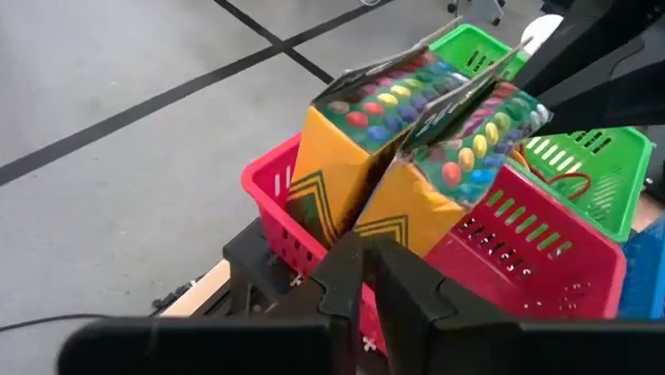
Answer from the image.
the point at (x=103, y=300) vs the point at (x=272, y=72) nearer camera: the point at (x=103, y=300)
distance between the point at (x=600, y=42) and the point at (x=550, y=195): 2.9in
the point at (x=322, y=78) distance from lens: 73.3in
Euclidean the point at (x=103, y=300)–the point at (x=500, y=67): 48.0in
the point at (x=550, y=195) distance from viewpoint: 7.0in
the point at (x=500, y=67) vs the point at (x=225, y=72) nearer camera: the point at (x=500, y=67)
